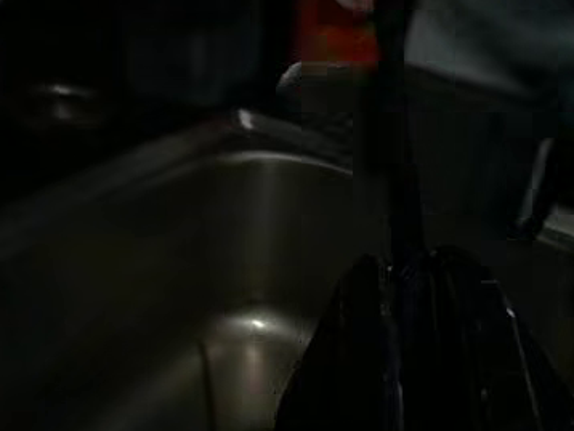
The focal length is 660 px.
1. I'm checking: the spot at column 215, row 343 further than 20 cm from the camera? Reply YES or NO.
YES
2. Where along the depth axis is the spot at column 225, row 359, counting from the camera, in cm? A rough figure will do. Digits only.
59
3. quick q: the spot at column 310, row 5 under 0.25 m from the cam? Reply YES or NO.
NO
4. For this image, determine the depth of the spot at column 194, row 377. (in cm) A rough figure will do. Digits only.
57
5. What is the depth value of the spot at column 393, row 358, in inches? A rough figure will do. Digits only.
3
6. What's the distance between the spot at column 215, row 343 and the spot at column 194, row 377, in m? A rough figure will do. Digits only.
0.03
